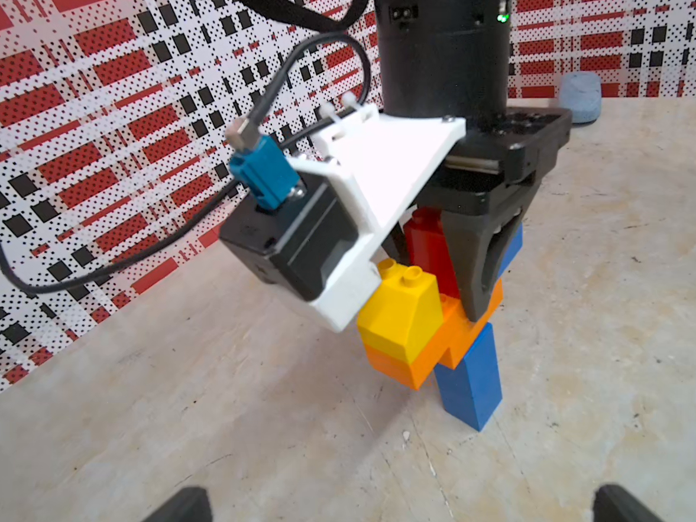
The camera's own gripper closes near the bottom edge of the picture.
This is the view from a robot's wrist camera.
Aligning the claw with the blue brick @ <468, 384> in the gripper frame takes 4.6 cm to the right and 8.4 cm down.
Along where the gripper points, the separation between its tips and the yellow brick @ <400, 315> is 9.4 cm.
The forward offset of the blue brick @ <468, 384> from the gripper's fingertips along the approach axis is 13.8 cm.
